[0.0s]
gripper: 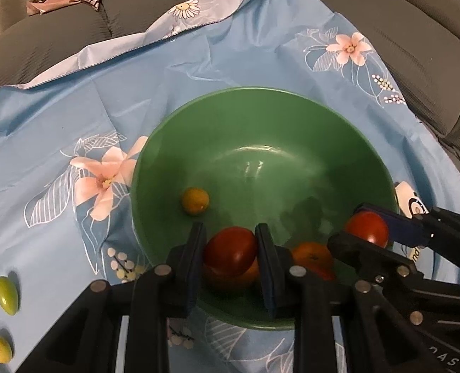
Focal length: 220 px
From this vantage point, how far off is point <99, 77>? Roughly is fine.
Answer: Estimated at 334 mm.
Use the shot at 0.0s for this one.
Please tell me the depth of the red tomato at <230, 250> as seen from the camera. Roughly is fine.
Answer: Depth: 102 mm.
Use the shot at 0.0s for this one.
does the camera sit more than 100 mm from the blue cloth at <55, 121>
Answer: Yes.
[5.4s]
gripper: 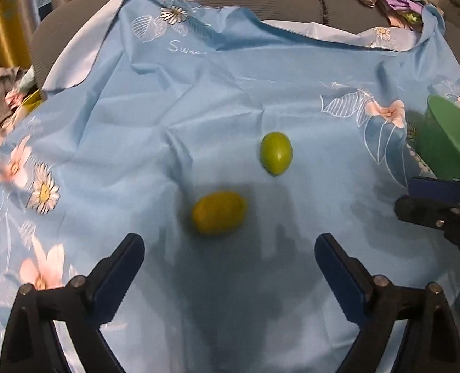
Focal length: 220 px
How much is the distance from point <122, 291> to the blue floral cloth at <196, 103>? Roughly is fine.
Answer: Just about 219 mm.
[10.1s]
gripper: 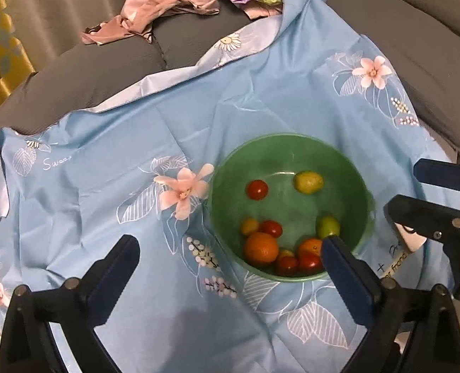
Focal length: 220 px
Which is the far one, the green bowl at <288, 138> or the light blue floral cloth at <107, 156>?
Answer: The light blue floral cloth is further.
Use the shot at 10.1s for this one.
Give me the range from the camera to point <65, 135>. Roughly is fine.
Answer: I'd say 392 mm.
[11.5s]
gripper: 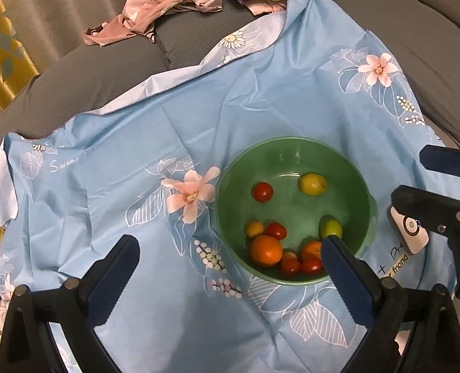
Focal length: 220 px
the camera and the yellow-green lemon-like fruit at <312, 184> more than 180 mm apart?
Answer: Yes.
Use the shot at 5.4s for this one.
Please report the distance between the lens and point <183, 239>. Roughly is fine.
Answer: About 150 mm.
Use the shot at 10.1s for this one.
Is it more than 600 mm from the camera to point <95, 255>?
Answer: No.
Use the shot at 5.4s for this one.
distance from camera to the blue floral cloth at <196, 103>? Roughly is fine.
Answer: About 244 mm.
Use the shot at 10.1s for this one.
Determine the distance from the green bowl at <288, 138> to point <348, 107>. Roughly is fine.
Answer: Somewhere around 279 mm.
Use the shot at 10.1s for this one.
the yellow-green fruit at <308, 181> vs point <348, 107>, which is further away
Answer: It would be point <348, 107>.
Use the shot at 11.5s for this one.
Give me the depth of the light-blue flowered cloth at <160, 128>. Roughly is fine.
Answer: It's roughly 450 mm from the lens.
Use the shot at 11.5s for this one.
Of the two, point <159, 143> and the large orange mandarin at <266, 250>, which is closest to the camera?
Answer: The large orange mandarin at <266, 250> sits closer.
